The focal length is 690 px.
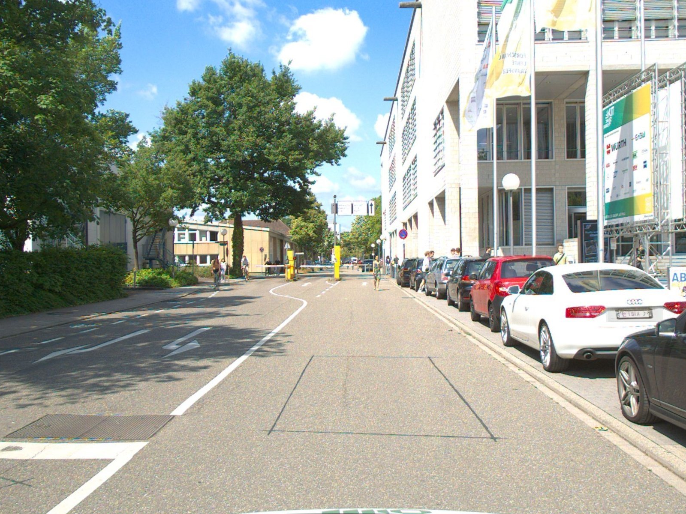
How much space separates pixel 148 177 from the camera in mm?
42923

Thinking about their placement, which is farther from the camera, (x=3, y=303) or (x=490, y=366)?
(x=3, y=303)

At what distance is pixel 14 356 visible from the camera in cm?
1263

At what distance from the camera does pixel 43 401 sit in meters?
7.99

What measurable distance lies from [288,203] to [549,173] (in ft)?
99.7

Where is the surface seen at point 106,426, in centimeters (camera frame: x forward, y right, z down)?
(667, -228, 156)

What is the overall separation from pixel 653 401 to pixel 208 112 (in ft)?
171

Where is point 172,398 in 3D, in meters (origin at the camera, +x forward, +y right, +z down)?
(7.83, -1.93, 1.52)

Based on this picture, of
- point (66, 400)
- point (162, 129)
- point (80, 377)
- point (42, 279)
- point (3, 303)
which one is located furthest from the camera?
point (162, 129)

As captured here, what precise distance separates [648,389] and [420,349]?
6.07 metres

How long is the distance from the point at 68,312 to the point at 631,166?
58.0 feet

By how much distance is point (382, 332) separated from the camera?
15030 mm

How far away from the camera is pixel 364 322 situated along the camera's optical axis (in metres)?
17.3

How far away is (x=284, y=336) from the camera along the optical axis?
46.6ft

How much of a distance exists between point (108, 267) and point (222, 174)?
29807 mm

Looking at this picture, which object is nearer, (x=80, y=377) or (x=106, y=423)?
(x=106, y=423)

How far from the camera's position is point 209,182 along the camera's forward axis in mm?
55327

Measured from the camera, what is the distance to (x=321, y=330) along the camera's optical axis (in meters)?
15.3

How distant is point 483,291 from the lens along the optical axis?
50.8 feet

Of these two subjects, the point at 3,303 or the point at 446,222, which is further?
the point at 446,222

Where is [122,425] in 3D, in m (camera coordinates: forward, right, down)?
(6.64, -2.11, 1.54)

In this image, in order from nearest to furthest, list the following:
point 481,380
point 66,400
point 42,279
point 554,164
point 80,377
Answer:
point 66,400 → point 481,380 → point 80,377 → point 42,279 → point 554,164

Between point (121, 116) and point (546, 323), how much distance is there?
25.5m
